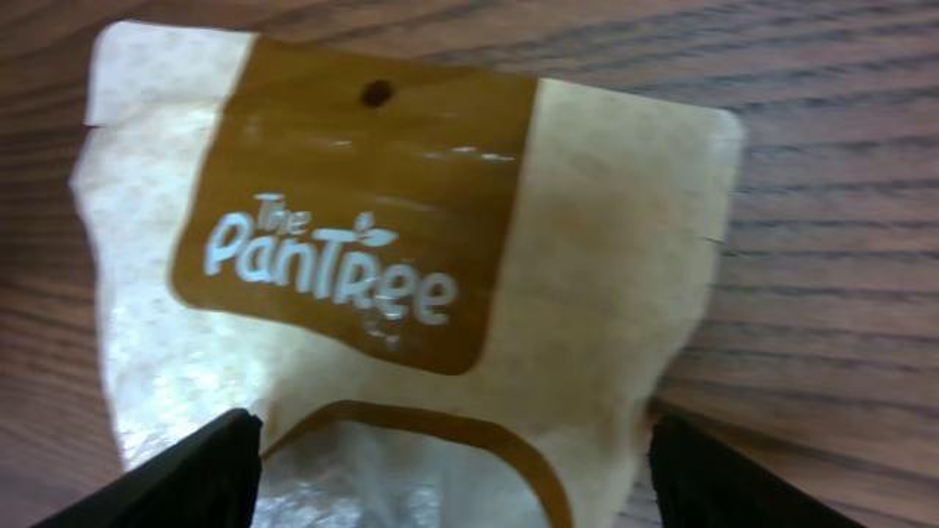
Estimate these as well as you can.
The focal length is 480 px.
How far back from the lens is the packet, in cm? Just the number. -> 9.8
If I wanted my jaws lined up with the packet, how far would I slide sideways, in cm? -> left 1.2
